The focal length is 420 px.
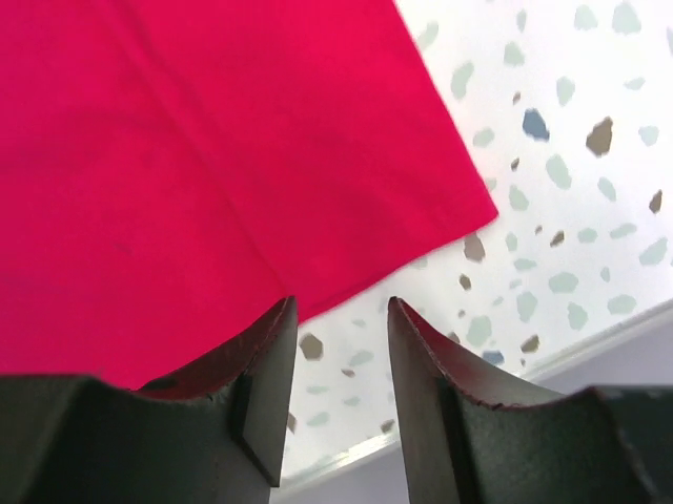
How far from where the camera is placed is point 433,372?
8.1 centimetres

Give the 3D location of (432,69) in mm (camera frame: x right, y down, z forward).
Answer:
(44, -94, 204)

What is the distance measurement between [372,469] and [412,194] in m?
0.208

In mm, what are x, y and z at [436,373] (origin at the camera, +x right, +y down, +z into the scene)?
(18, 22, 80)

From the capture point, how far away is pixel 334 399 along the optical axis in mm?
271

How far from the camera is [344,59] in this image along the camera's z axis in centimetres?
19.8

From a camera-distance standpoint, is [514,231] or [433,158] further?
[514,231]

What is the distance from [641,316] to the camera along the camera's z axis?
10.55 inches

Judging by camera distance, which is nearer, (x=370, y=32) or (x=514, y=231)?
(x=370, y=32)

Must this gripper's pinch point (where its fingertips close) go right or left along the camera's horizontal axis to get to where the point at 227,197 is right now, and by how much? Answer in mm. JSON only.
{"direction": "left", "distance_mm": 60}

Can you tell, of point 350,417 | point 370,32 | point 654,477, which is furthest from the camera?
point 350,417

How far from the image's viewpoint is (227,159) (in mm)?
211

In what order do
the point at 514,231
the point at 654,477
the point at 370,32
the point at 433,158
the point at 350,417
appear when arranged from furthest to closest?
the point at 350,417, the point at 514,231, the point at 433,158, the point at 370,32, the point at 654,477

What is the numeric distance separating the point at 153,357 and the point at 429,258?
17.6cm

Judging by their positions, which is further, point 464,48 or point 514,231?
point 514,231

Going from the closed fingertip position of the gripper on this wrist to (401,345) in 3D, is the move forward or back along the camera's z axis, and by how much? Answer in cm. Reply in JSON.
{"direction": "back", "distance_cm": 3.8}

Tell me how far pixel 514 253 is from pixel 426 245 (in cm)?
5.6

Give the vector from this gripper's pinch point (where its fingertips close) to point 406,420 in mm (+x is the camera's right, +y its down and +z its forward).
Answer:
(17, 23, -45)

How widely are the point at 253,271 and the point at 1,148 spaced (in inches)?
5.39

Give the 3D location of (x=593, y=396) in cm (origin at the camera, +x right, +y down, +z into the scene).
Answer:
(2.0, 1.1, 3.3)

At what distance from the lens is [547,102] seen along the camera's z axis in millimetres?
214

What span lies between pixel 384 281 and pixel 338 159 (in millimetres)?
76

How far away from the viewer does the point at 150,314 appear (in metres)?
0.239

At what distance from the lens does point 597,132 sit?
0.222 m

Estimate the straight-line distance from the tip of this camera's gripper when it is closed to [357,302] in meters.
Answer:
0.099

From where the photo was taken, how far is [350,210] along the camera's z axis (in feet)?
0.735

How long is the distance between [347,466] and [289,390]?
20.4 cm
